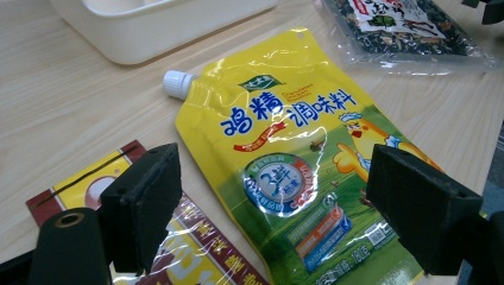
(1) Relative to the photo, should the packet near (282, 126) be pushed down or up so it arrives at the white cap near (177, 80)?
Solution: up
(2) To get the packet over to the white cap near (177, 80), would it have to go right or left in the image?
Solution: left
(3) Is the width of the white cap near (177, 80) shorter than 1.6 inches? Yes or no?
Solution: yes
